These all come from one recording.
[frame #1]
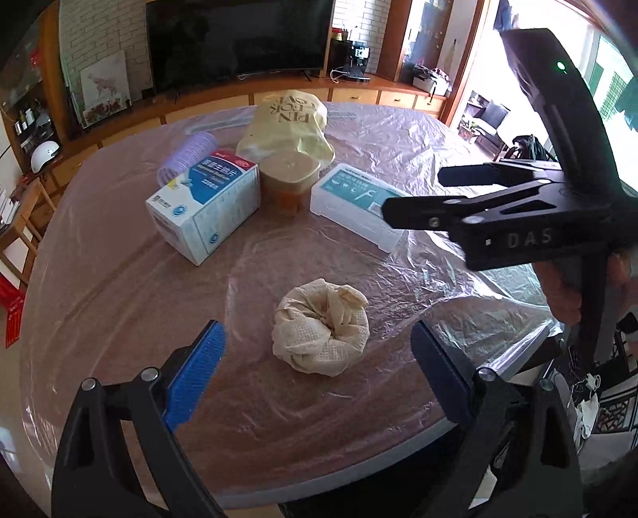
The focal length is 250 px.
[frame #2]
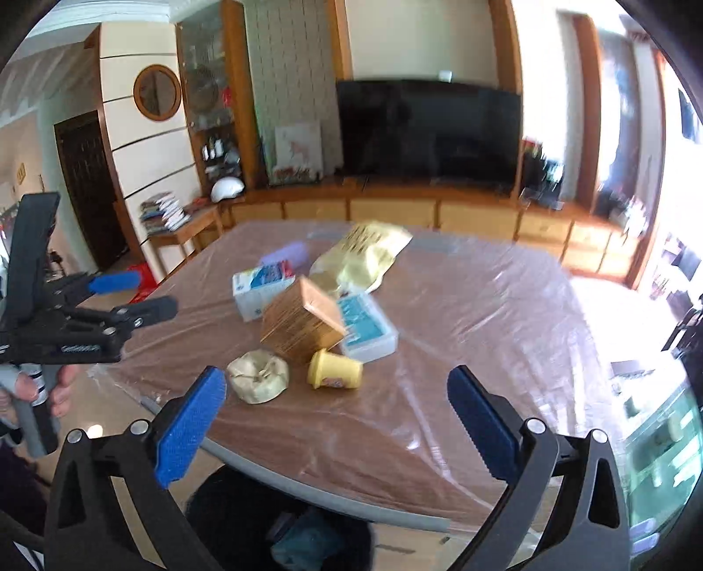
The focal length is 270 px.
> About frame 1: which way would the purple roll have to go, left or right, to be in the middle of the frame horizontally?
Right
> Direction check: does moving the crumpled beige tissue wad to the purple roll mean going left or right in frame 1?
Left
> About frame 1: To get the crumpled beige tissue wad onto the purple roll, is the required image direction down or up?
Up
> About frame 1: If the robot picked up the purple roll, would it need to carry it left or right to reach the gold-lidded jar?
Right
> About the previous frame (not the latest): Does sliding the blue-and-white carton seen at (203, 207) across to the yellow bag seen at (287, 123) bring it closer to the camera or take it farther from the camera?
Farther
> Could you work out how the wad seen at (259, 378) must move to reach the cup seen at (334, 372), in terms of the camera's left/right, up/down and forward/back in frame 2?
Right by 6.7 centimeters, then up by 0.8 centimeters, then forward by 0.1 centimeters
